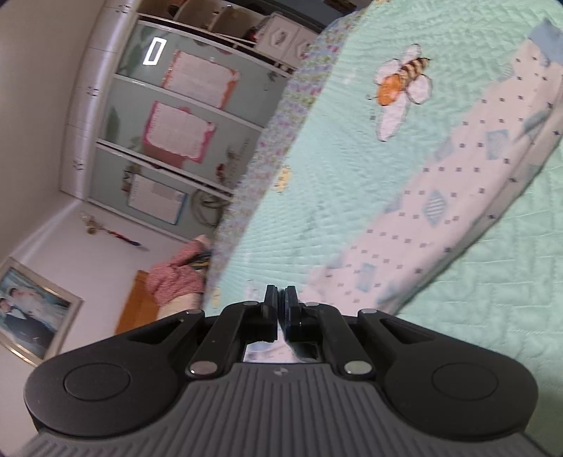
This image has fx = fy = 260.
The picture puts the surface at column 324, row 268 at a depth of 12.1 in.
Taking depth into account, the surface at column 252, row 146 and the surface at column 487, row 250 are 91.8 in apart.
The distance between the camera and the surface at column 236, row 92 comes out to 79.5 in.
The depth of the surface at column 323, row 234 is 14.2 in.
